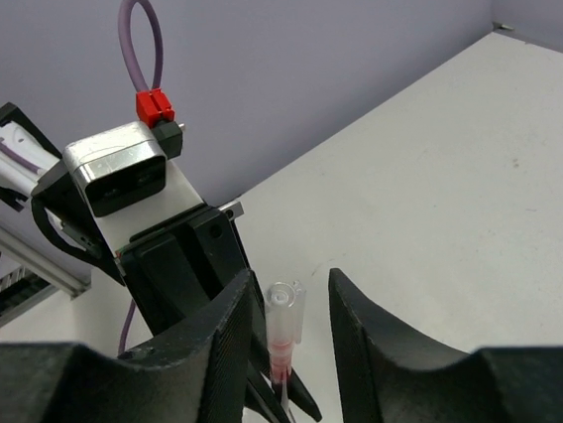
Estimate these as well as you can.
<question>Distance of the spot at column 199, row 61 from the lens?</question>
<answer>653 mm.</answer>
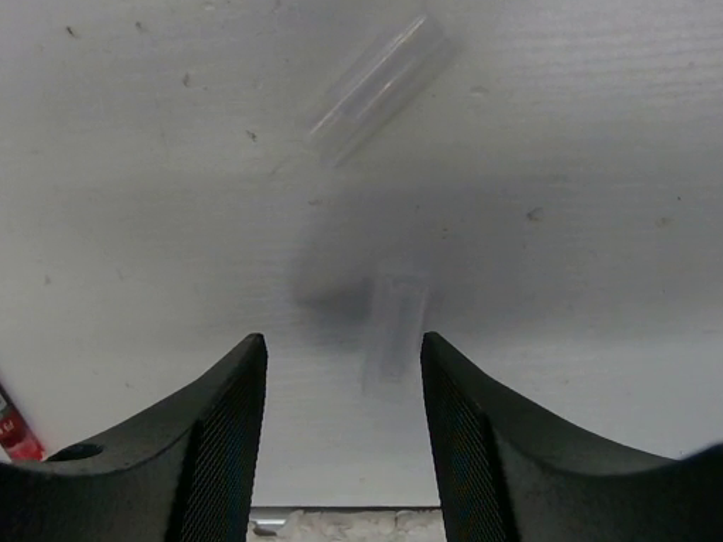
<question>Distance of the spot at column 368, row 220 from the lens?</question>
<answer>149 mm.</answer>
